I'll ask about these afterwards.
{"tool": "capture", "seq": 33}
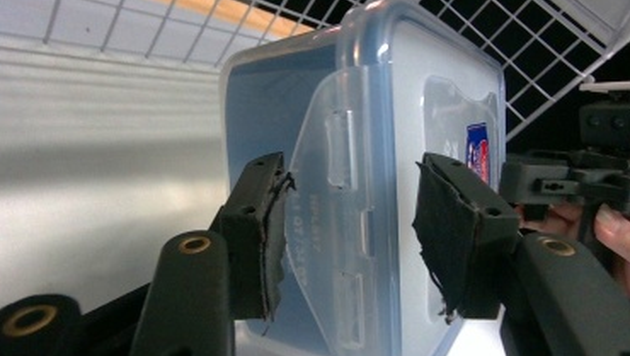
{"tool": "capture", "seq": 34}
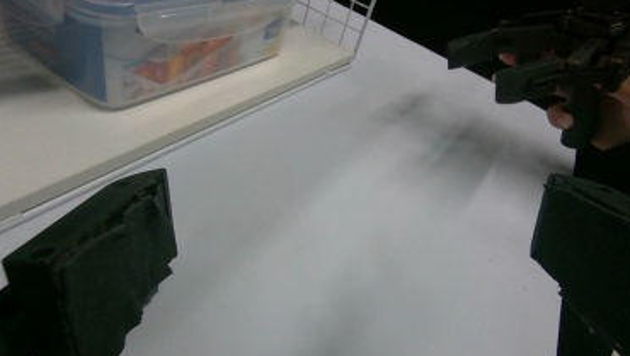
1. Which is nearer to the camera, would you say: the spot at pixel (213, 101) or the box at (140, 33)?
the box at (140, 33)
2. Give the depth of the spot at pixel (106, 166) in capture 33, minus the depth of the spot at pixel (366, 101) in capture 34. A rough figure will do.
-209 mm
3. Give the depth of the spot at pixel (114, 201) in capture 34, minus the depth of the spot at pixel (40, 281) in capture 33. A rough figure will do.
-43 mm
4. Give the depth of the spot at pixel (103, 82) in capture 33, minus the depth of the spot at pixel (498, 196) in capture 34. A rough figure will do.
-120 mm
